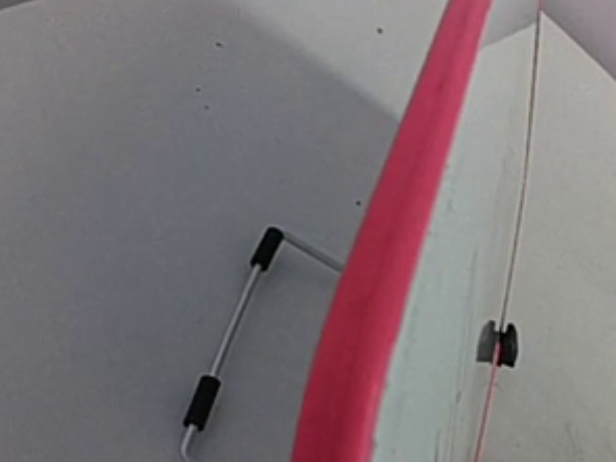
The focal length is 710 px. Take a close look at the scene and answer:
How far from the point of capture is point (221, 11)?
0.544 metres

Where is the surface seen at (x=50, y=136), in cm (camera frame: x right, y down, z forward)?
(-15.4, -5.8, 40.5)

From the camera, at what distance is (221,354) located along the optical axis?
365mm

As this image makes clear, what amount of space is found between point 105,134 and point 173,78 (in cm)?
7.7

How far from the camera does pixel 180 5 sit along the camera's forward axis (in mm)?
529

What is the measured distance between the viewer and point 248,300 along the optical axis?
0.392 meters

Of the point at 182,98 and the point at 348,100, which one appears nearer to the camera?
the point at 182,98

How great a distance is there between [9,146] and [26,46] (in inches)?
3.56

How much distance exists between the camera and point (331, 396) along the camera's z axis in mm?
60

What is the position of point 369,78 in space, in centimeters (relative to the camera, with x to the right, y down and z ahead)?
(4.9, -12.5, 56.7)

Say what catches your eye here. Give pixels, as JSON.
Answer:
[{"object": "wire stand", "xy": [202, 404]}]

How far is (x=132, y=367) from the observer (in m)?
0.341

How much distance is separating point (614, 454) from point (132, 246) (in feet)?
1.113

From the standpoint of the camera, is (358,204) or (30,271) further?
(358,204)

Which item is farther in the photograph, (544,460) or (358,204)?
(358,204)

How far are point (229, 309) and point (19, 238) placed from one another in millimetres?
121

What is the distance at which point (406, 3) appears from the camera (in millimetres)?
673

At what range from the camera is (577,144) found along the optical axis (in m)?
0.648
